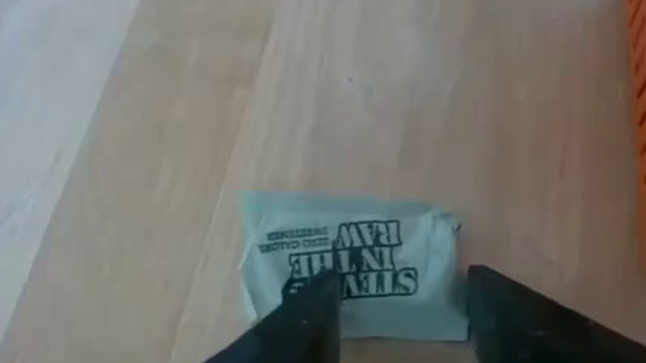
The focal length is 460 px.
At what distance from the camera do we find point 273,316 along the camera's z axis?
7.9cm

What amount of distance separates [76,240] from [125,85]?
0.047 m

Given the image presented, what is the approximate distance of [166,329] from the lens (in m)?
0.115

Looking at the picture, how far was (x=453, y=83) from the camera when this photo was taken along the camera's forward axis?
0.120 metres

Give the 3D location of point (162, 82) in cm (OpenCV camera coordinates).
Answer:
(-4.6, -2.9, 13.9)

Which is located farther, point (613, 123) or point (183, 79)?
point (183, 79)

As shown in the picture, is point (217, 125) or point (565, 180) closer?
point (565, 180)

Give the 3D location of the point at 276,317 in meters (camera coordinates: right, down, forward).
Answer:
(-0.008, 0.023, 0.079)

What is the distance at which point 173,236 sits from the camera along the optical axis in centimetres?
12.2

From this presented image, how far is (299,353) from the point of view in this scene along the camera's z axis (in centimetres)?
6.6

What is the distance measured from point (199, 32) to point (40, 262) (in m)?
0.078

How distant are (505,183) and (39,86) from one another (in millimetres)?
139

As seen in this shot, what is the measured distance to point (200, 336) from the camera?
0.112 m

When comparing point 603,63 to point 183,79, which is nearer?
point 603,63

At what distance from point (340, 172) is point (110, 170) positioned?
2.55 inches

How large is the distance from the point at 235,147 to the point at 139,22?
0.183ft

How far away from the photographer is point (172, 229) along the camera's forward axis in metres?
0.123

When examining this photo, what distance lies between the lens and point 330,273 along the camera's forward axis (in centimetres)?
10.1

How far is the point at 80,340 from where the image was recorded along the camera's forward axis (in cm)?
11.8

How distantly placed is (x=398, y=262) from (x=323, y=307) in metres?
0.026

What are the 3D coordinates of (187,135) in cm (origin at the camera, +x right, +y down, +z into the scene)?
(-3.7, -1.3, 13.1)
